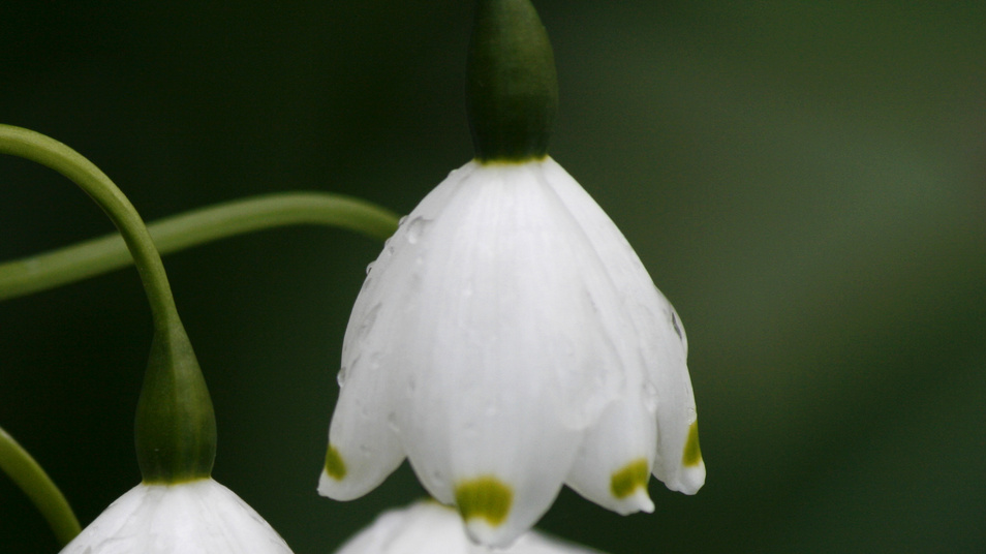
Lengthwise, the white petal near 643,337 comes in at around 16 mm.
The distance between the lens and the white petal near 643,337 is 103 mm.
